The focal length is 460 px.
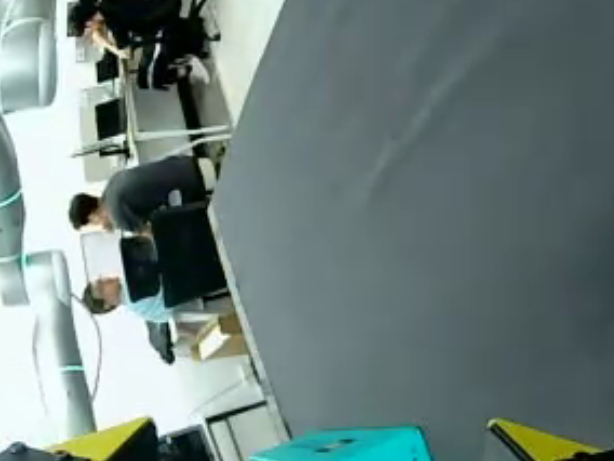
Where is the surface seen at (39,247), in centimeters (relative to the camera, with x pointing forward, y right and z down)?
(314.6, -209.4, 11.0)

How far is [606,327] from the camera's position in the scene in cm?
30.7

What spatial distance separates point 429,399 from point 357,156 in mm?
328

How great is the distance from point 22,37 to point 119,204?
199.1 cm

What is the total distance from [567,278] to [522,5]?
237 millimetres

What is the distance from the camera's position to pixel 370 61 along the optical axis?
531 millimetres

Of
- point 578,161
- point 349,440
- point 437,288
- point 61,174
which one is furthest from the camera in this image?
point 61,174

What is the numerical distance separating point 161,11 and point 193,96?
42.59 inches

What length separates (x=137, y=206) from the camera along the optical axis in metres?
2.453

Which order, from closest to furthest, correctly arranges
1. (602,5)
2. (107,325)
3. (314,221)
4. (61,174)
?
(602,5) < (314,221) < (107,325) < (61,174)

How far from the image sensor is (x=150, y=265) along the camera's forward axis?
74.80 inches

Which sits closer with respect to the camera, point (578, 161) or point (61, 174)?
point (578, 161)

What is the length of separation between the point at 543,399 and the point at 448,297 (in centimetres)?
15.6

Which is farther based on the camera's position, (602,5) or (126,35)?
(126,35)

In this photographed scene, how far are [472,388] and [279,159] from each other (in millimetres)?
522

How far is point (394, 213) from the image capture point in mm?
546

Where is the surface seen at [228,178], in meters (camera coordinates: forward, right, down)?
(1.108, -0.194, -0.128)

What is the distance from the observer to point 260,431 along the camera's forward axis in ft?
10.501

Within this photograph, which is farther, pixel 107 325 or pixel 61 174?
pixel 61 174

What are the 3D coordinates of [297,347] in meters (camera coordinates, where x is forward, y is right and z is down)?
(0.903, -0.020, 0.236)

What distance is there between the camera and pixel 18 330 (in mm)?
2858

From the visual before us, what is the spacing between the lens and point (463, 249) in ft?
1.474

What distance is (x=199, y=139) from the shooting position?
11.887 ft
